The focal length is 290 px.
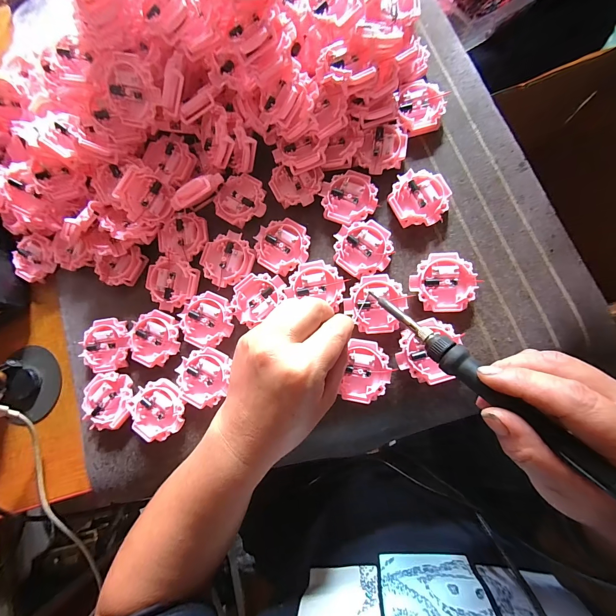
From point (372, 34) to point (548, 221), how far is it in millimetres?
225

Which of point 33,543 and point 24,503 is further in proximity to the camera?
point 33,543

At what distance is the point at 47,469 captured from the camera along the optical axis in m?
0.30

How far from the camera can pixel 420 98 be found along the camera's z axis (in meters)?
0.28

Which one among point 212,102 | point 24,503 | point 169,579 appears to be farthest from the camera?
point 24,503

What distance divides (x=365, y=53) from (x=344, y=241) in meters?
0.16

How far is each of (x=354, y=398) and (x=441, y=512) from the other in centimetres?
19.1

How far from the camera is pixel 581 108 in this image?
0.57 metres

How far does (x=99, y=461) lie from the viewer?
0.934ft

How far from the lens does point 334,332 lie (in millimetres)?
205

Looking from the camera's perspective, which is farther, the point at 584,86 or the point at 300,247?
the point at 584,86

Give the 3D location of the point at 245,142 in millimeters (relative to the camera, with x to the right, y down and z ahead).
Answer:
(-59, -157, 276)

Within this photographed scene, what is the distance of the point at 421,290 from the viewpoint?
259 mm

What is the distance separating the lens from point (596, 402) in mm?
149

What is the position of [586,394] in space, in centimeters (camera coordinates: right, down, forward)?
(14.6, 4.5, 15.2)

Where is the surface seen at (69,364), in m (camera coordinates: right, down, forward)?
(-0.257, 0.060, 0.313)

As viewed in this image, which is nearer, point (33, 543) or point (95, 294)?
point (95, 294)

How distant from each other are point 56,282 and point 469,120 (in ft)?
1.55

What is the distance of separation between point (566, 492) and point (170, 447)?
29.7cm

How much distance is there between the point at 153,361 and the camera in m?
0.28

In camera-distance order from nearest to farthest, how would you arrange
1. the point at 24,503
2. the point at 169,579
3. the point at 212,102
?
1. the point at 169,579
2. the point at 212,102
3. the point at 24,503

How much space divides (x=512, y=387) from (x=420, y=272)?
0.12 meters

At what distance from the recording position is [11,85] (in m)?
0.30
